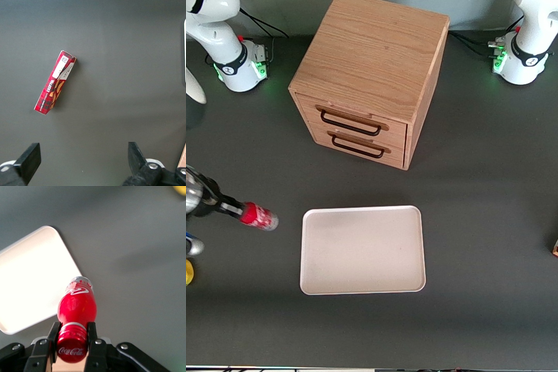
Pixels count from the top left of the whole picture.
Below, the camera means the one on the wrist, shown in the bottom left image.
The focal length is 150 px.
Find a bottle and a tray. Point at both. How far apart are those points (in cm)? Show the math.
Bottle: pixel (76, 306), depth ≈ 16.3 cm
Tray: pixel (18, 282), depth ≈ 48.4 cm
Offset in the image plane ≈ 20.0 cm
Depth offset = 48.4 − 16.3 = 32.1 cm
Straight-line distance = √(offset in the image plane² + depth offset²) = √(20.0² + 32.1²) = 37.8 cm
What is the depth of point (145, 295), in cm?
48.1
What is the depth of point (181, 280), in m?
0.462
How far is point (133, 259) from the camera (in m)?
0.448
